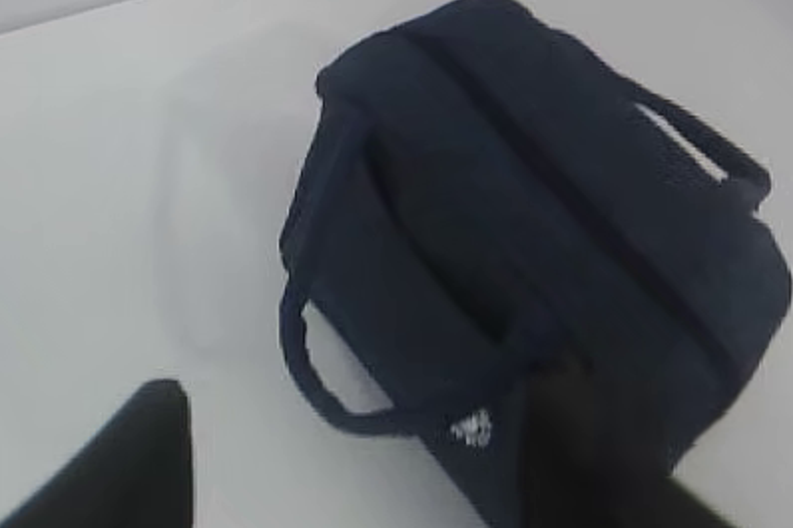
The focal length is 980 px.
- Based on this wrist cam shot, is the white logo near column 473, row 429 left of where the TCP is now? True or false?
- false
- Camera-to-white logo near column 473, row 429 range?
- around 41.3 centimeters
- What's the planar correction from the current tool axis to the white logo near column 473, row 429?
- 5.2 centimeters to the right, 16.7 centimeters down
